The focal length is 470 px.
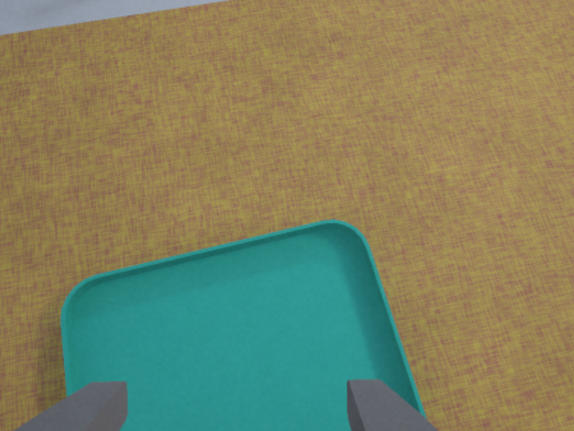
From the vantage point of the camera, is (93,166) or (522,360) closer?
(522,360)

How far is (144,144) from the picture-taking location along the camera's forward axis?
0.451 meters

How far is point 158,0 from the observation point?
1.433 meters

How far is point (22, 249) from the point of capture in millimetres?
412

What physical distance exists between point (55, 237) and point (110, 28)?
23.6 centimetres

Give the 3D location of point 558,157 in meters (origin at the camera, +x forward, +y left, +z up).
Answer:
(0.452, -0.263, 0.056)

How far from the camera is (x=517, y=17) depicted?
0.513 meters

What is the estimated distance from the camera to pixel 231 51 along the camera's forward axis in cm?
49.1

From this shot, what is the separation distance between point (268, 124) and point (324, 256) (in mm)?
145

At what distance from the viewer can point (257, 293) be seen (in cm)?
39.8

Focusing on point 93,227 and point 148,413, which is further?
point 93,227

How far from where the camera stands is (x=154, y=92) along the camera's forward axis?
47.2 cm

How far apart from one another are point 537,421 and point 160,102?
437 millimetres

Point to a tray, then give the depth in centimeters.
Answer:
(239, 346), 38.2 centimeters

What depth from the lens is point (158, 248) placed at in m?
0.414

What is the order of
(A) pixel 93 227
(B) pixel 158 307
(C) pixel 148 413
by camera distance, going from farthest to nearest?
(A) pixel 93 227, (B) pixel 158 307, (C) pixel 148 413

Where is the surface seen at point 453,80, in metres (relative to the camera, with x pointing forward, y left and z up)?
(0.482, -0.172, 0.139)
